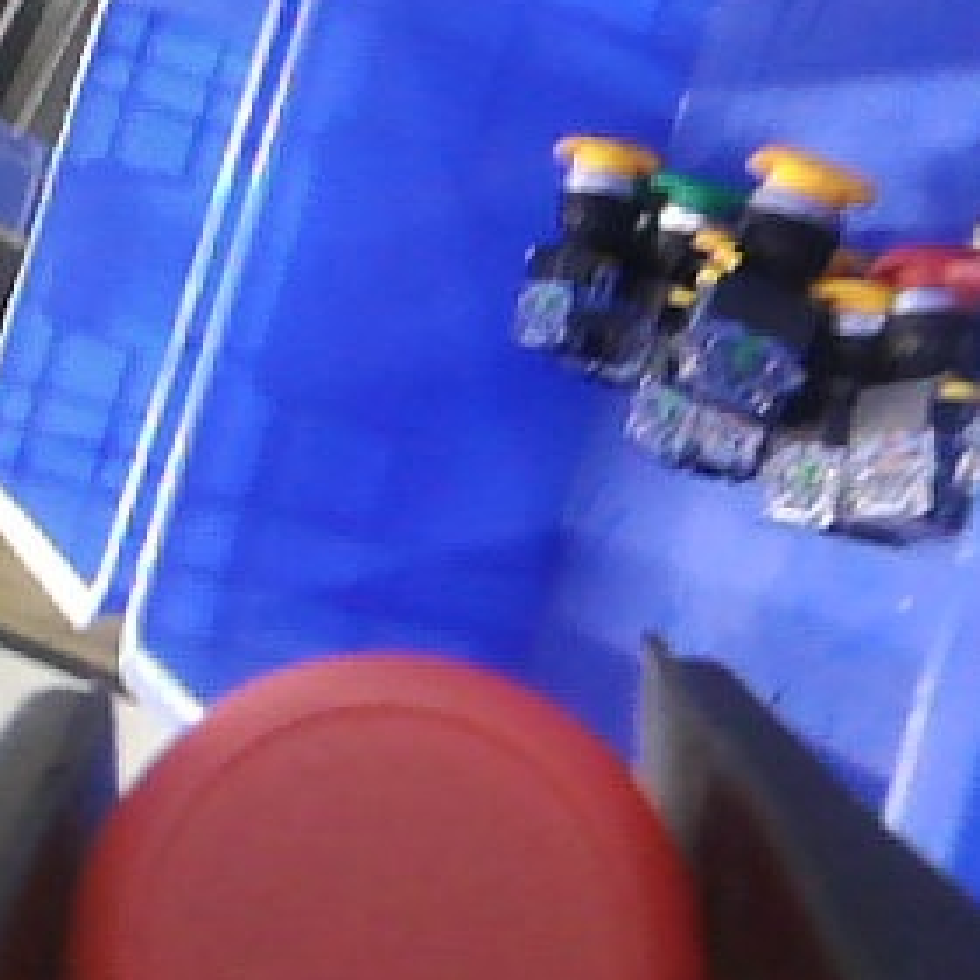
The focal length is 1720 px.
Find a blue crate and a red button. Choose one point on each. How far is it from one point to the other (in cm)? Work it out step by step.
Blue crate: at (190, 40), depth ~ 108.2 cm
Red button: at (393, 967), depth ~ 9.6 cm
Offset in the image plane ~ 24.0 cm
Depth offset = 108.2 - 9.6 = 98.6 cm
Straight-line distance = sqrt(offset in the image plane**2 + depth offset**2) = sqrt(24.0**2 + 98.6**2) = 101.5 cm
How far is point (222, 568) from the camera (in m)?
0.630
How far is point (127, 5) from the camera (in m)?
1.071
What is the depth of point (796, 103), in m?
0.609
